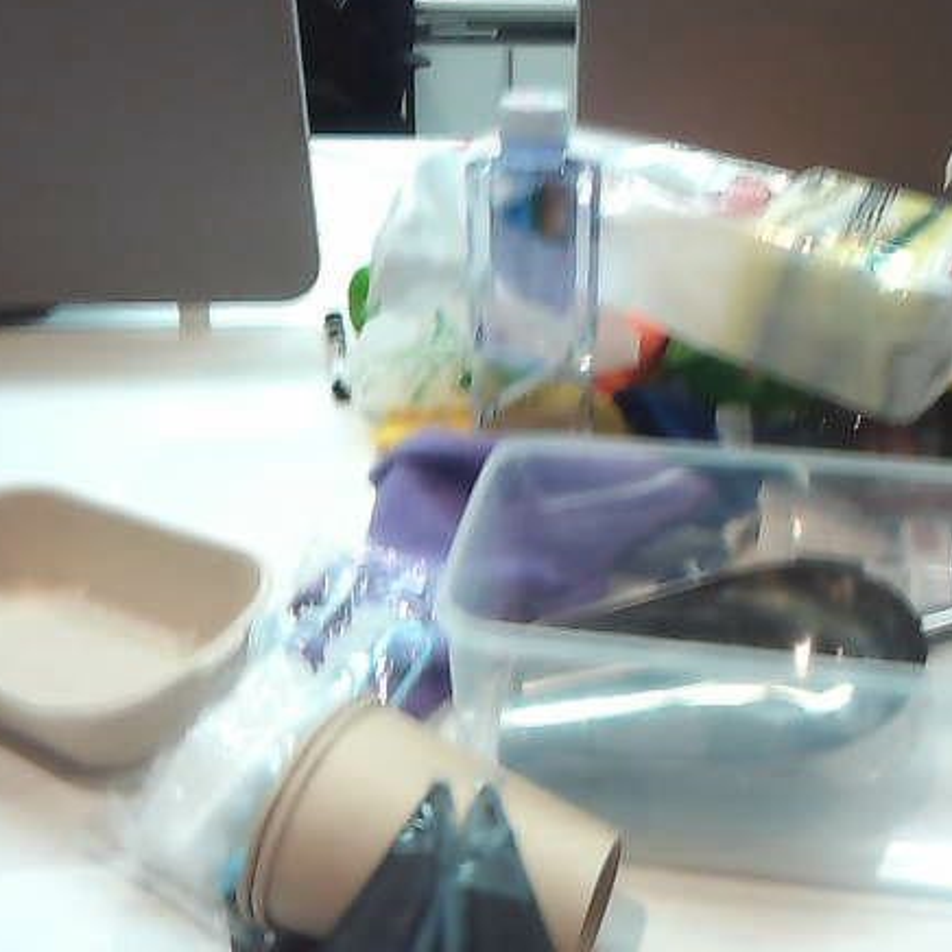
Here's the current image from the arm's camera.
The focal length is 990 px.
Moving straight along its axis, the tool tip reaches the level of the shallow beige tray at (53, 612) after 0.303 m.
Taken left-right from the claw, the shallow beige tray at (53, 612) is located 0.234 m left.
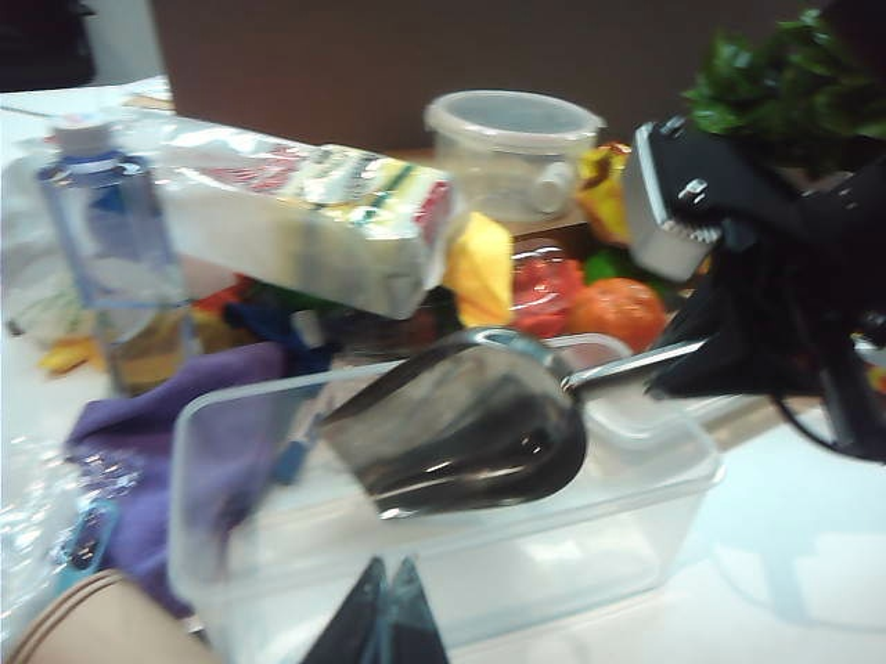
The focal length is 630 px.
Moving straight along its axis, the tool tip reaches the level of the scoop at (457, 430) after 0.232 m.
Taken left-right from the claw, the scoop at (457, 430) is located 0.009 m right.
